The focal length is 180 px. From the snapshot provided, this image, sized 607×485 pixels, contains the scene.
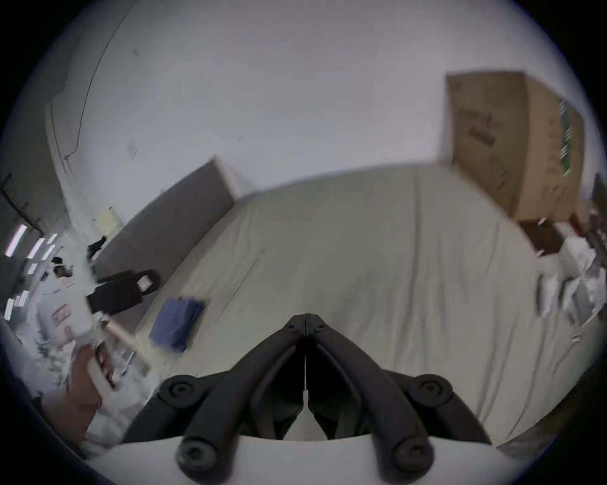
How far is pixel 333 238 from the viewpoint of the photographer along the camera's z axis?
567mm

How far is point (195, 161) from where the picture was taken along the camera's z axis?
1.158 metres

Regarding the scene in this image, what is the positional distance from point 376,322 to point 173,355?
59.4 cm

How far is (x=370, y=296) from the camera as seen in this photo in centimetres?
37.5

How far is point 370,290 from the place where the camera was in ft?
1.270

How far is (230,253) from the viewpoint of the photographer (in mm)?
707

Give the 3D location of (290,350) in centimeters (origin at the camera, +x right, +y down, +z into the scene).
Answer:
(-0.6, 5.0, 7.3)

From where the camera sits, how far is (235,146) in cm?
103.2

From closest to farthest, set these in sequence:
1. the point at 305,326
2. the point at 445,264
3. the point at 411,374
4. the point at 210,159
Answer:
the point at 305,326 → the point at 411,374 → the point at 445,264 → the point at 210,159

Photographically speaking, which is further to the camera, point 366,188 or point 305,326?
point 366,188

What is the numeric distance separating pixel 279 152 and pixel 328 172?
32.0 cm

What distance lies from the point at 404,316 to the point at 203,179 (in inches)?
48.62

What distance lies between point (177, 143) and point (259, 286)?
4.544ft

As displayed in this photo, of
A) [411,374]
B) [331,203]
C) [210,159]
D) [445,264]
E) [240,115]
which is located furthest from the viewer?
[210,159]

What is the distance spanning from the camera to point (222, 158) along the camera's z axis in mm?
1114

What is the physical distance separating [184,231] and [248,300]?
26.61 inches

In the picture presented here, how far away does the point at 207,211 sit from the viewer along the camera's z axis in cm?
102.6

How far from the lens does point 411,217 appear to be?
20.29 inches

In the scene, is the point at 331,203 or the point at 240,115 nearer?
the point at 331,203

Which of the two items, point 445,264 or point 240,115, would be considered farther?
point 240,115

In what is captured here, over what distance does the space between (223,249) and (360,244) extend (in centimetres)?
58.5

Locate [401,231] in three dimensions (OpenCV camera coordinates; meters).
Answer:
(0.294, -0.035, 0.488)

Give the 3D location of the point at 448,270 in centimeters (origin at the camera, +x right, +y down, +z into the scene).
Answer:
(35.0, 6.7, 33.8)
